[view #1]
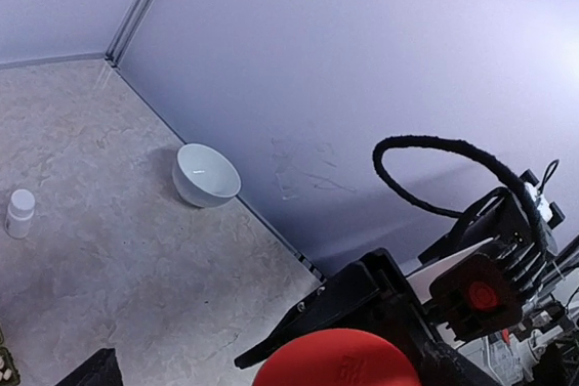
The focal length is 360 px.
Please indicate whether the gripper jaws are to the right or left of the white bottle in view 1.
Right.
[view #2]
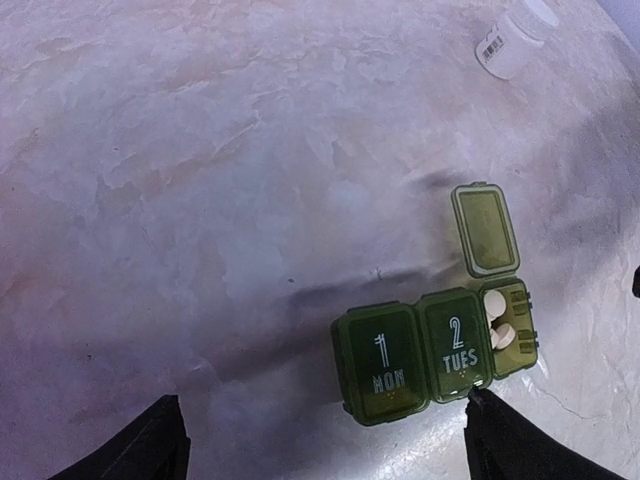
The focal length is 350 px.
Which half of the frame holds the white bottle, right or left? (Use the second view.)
Right.
